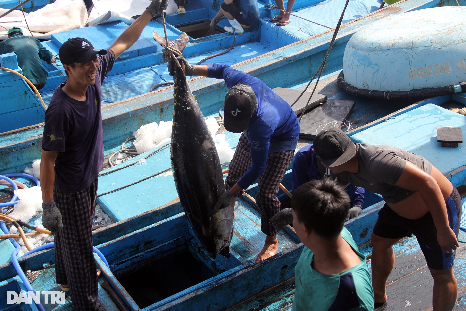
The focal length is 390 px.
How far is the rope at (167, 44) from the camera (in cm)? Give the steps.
Opposite edges: (161, 17), (184, 72)
True span ≈ 40.2 cm
Span in the image = √((184 - 161)² + (72 - 17)²) = 60 px
Depth = focal length · true span / span in the image = 390 · 40.2 / 60 = 261.3 cm
